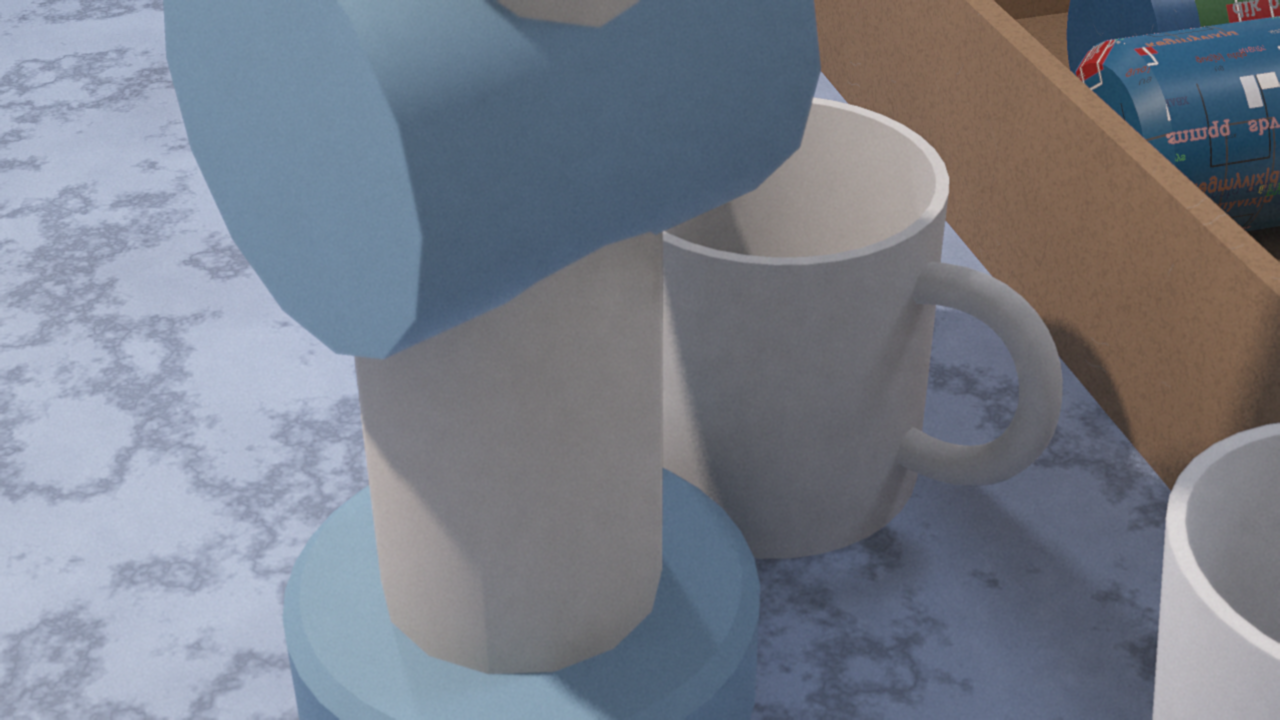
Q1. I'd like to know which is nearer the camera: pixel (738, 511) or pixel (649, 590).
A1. Pixel (649, 590)

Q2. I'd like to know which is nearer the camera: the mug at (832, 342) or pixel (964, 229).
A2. The mug at (832, 342)

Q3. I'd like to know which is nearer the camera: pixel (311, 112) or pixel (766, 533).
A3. Pixel (311, 112)

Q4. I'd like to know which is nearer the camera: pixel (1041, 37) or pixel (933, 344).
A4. Pixel (933, 344)

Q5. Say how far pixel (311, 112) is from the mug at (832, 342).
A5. 16.0 centimetres

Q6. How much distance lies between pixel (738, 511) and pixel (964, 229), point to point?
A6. 16.7 centimetres

